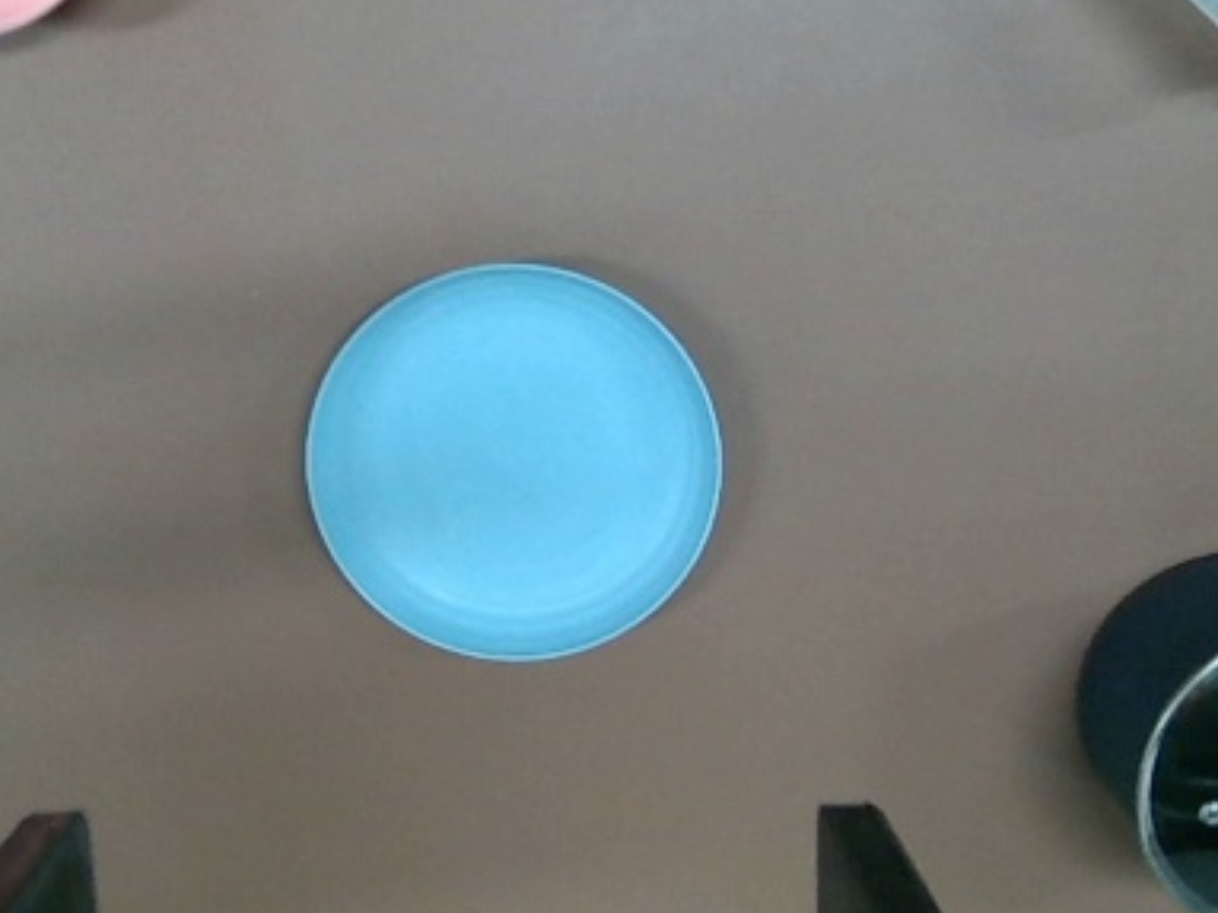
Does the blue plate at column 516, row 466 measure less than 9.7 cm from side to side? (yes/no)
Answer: no
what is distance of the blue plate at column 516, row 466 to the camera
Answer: roughly 613 mm
